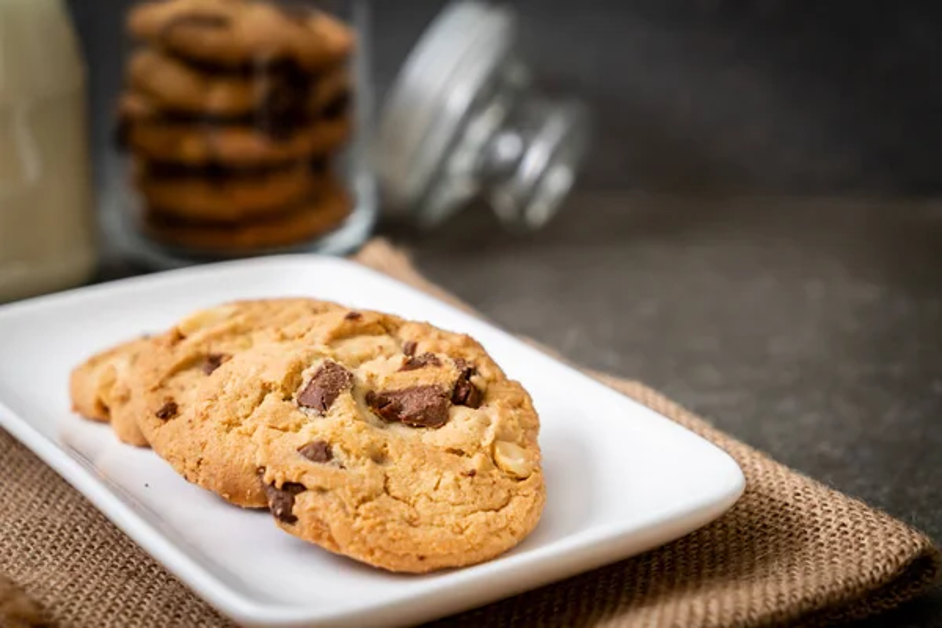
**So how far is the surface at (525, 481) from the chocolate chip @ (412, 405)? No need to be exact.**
The chocolate chip @ (412, 405) lies at a distance from the surface at (525, 481) of about 3 cm.

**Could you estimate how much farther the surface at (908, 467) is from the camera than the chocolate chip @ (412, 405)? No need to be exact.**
From the camera, the surface at (908, 467) is more distant than the chocolate chip @ (412, 405) by 8 cm.

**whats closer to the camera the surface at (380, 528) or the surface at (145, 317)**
When the surface at (380, 528) and the surface at (145, 317) are compared by distance to the camera, the closer is the surface at (380, 528).

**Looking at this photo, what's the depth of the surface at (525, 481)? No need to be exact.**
From where the picture was taken, the surface at (525, 481) is about 43 cm away.

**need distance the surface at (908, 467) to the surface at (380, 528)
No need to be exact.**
The estimated distance from the surface at (380, 528) to the surface at (908, 467) is 18 cm.

